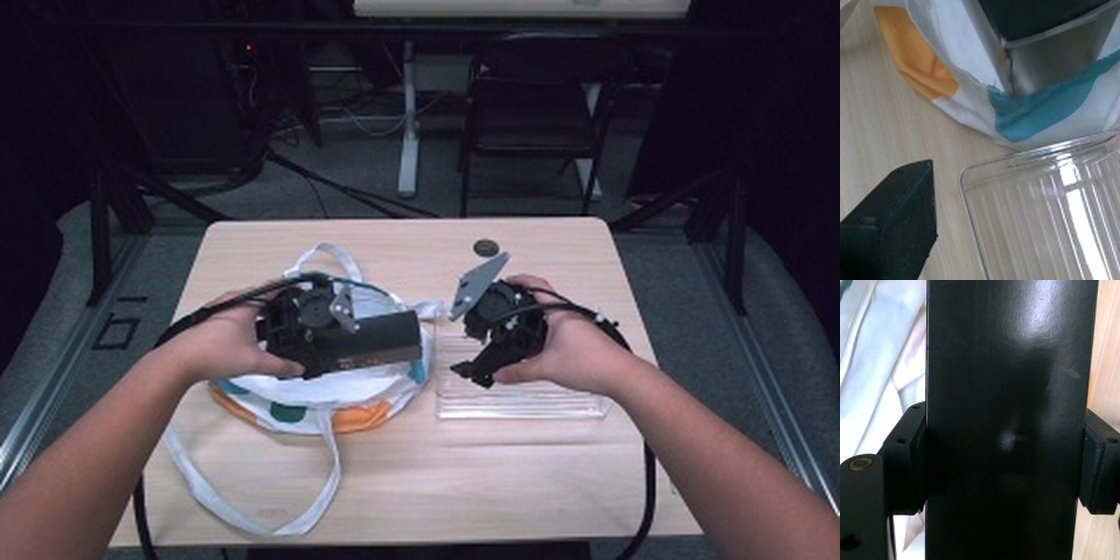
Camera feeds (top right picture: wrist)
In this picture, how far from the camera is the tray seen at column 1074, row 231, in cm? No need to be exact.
Estimated at 28 centimeters.
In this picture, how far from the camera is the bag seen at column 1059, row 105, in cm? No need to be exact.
Estimated at 24 centimeters.
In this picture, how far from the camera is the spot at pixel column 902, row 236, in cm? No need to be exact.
Estimated at 8 centimeters.
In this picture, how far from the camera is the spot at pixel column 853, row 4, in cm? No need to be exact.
Estimated at 27 centimeters.
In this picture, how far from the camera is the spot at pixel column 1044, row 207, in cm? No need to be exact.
Estimated at 28 centimeters.
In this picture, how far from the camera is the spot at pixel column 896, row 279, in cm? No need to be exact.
Estimated at 7 centimeters.
